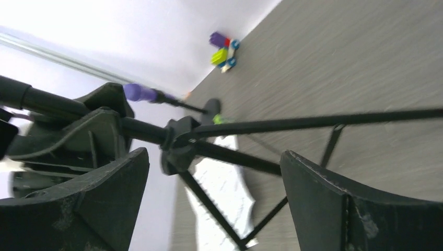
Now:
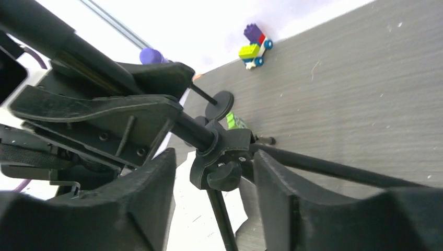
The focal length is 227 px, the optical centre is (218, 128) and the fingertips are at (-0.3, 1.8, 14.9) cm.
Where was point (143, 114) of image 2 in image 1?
[94, 126]
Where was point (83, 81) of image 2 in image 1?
[60, 122]
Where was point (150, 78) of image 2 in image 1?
[96, 101]
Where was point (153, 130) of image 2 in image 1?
[110, 138]
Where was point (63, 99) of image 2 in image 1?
[42, 137]
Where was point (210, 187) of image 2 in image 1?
[179, 171]
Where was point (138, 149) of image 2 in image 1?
[110, 158]
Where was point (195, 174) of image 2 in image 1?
[163, 165]
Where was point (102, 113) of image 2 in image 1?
[69, 136]
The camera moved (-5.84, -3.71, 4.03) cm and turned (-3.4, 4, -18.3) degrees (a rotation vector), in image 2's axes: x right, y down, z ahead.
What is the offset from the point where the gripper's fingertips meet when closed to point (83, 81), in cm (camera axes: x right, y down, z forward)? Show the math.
Match in image 1: (60, 122)
Lens distortion: small
With the camera's turn undone = (60, 122) rotated by (3.4, -4, 18.3) degrees = (47, 53)
Shift in x = 47 - 83 = -36 px
Pixels from centre = 47 - 218 = -171 px
Depth = (focal length * move right - pixels from centre * move ahead) / shift = (227 * (-5.84) - (-171) * 4.03) / (-36) = (-1325.68 - (-689.13)) / (-36) = -636.55 / (-36) = 17.7 cm
Right of the camera: about -10.7 cm
Down from the camera: about -3.7 cm
From the fingertips = (right, down, depth) - fingertips = (-10.7, -3.7, 17.7) - (-0.3, 1.8, 14.9) = (-10.4, -5.5, 2.8) cm
Between the fingers? no
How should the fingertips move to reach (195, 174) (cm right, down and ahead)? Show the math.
Match in image 1: (163, 165)
Lens distortion: small
With the camera's turn undone = (163, 165) rotated by (3.4, -4, 18.3) degrees = (140, 130)
Shift in x = 140 - 195 = -55 px
Pixels from centre = 140 - 218 = -78 px
Depth = (focal length * move right - pixels from centre * move ahead) / shift = (227 * (-5.84) - (-78) * 4.03) / (-55) = (-1325.68 - (-314.34)) / (-55) = -1011.34 / (-55) = 18.4 cm
Right of the camera = (x - centre x) * depth / focal length = (195 - 218) * 18.4 / 227 = -1.9 cm
Down from the camera = (y - centre y) * depth / focal length = (174 - 128) * 18.4 / 227 = 3.7 cm
From the fingertips = (right, down, depth) - fingertips = (-1.9, 3.7, 18.4) - (-0.3, 1.8, 14.9) = (-1.6, 1.9, 3.5) cm
Between the fingers? no
